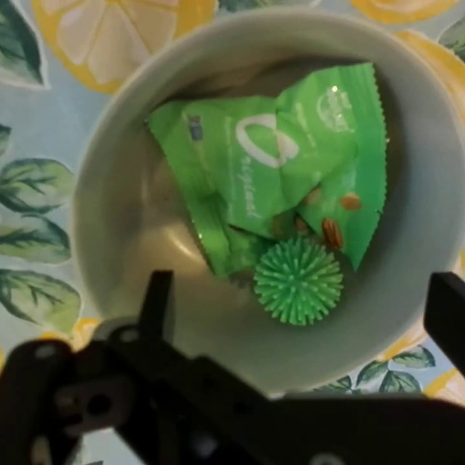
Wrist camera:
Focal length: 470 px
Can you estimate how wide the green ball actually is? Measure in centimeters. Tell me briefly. The width of the green ball is 3.8cm.
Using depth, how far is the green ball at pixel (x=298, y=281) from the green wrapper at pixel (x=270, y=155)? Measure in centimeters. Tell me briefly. The green ball and the green wrapper are 5.4cm apart.
